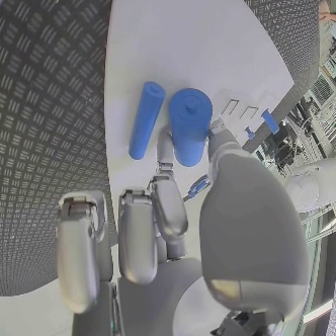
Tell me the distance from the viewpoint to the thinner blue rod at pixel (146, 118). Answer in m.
0.080

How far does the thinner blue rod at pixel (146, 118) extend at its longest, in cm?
4.9

